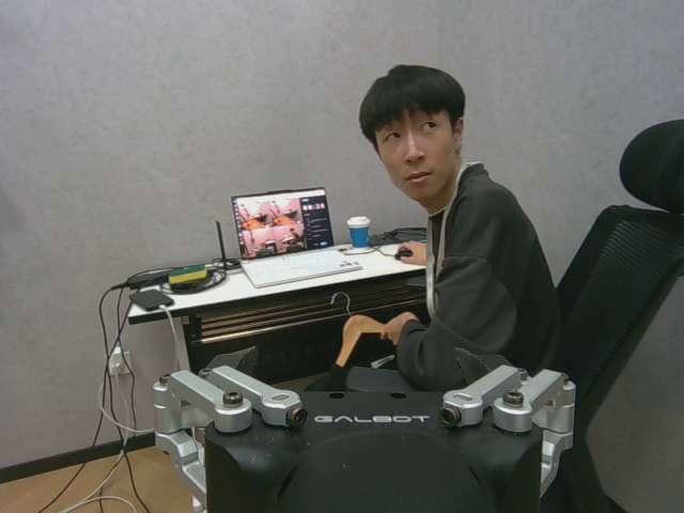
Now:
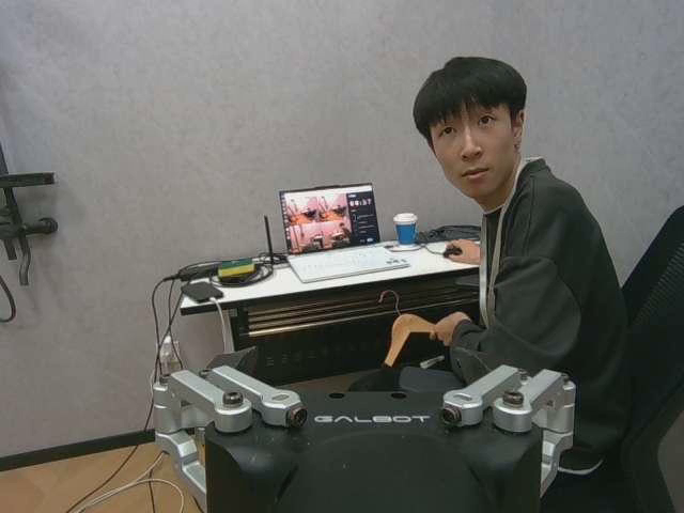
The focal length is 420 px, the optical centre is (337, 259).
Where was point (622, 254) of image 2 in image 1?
[556, 254]
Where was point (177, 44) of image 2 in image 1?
[122, 46]
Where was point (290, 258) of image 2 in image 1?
[243, 263]
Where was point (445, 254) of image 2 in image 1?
[396, 256]
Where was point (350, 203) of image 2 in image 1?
[303, 207]
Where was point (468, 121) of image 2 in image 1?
[411, 127]
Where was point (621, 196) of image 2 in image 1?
[556, 198]
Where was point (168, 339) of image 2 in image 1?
[117, 349]
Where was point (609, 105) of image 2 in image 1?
[543, 113]
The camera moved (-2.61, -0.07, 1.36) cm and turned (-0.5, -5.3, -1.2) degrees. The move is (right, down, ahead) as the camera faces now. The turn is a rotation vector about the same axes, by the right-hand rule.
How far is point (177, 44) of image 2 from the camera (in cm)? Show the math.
In image 1: (122, 46)
Lens distortion: small
With the camera's turn undone = (122, 46) rotated by (0.5, 5.3, 1.2) degrees = (172, 46)
Shift in x = 172 − 177 = -5 px, too small to triangulate
Depth by eye ≈ 143.5 cm
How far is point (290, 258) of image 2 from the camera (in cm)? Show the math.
In image 1: (243, 263)
Lens distortion: small
With the camera's turn undone = (243, 263) rotated by (0.5, 5.3, 1.2) degrees = (283, 258)
Shift in x = 283 − 290 = -7 px, too small to triangulate
Depth by eye ≈ 144.1 cm
